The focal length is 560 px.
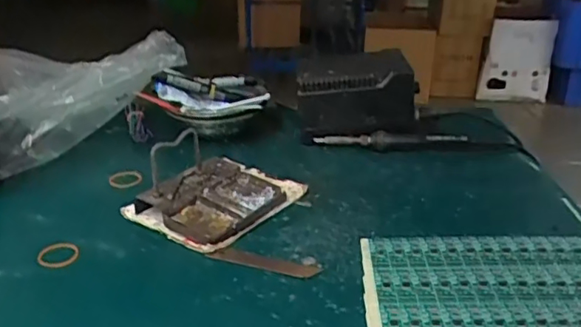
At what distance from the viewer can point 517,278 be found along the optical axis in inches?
13.99

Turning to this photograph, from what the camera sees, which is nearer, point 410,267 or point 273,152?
point 410,267

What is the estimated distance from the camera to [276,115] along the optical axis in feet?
2.505

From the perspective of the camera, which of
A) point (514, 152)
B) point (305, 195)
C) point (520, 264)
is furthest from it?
point (514, 152)

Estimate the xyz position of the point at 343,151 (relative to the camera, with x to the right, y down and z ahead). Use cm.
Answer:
(6.6, -1.5, 70.2)

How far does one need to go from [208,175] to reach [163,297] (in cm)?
16.6

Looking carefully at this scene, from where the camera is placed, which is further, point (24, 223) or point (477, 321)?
point (24, 223)

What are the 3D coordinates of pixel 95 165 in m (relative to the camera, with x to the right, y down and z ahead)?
(-0.240, 0.002, 0.688)

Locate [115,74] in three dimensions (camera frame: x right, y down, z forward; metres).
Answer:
(-0.186, -0.095, 0.595)

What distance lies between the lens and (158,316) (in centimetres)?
41.6

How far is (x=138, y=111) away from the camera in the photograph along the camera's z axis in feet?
2.489

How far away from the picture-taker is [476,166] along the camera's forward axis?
63.2 cm

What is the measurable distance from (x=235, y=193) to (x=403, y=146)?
24.0cm

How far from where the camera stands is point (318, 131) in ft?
2.297

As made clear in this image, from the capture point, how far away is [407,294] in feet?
1.137

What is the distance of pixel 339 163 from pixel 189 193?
0.683 ft

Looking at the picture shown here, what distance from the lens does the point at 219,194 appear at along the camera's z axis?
568 millimetres

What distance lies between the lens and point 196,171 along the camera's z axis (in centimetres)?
57.6

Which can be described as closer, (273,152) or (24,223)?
(24,223)

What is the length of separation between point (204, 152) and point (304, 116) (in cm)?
13.5

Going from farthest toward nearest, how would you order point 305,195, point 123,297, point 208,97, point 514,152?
point 208,97
point 514,152
point 305,195
point 123,297

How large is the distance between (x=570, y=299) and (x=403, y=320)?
0.104 meters

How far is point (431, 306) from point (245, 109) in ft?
1.380
